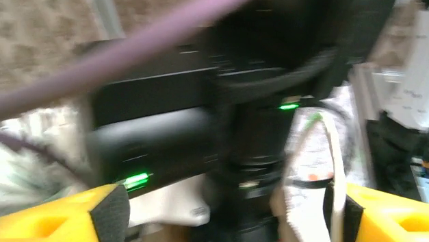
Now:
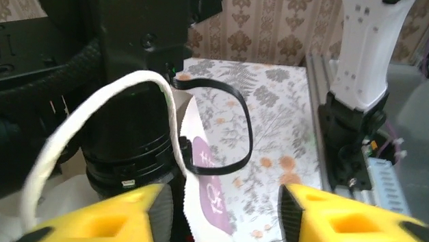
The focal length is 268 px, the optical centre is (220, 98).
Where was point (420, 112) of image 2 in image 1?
out of view
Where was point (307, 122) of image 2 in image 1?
[353, 138]
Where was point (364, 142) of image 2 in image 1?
[414, 161]
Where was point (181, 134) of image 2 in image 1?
hidden
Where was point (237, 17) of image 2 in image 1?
hidden
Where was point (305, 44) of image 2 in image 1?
hidden
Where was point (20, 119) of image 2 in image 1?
moved
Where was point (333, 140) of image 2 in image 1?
[382, 159]
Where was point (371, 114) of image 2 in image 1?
[426, 137]
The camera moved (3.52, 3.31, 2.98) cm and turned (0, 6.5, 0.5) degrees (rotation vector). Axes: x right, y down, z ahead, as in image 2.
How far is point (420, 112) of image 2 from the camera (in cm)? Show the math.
Match in image 1: out of view, so can't triangulate
Depth by eye ≈ 58.4 cm
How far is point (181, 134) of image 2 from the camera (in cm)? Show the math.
Match in image 1: hidden, so can't triangulate
Depth by eye ≈ 18.7 cm
